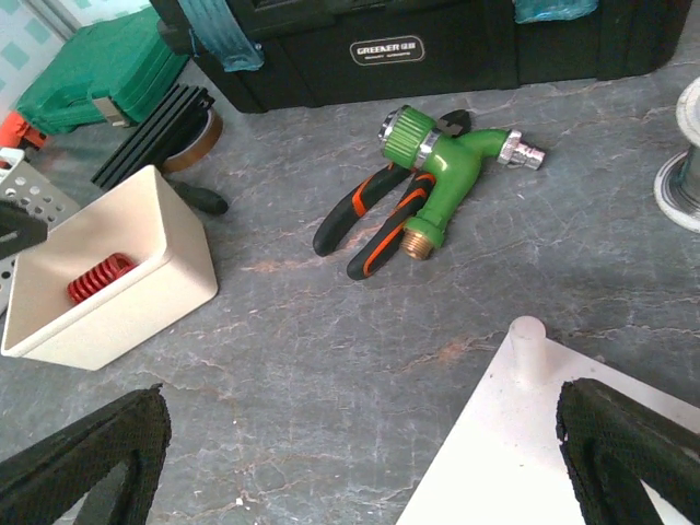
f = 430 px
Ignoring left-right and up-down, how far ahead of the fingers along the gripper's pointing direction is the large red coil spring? About 25.4 cm, forward only.
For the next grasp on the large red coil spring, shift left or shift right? I'm going with left.
